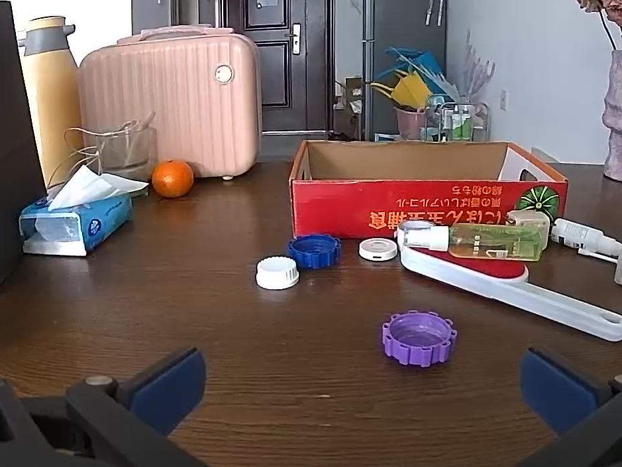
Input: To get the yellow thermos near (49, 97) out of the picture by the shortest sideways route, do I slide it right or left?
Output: left
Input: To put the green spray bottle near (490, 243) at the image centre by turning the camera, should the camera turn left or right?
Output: right
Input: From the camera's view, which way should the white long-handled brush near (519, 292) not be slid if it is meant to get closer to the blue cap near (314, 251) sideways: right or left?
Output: right
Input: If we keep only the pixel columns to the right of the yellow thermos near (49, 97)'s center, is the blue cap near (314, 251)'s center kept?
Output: yes
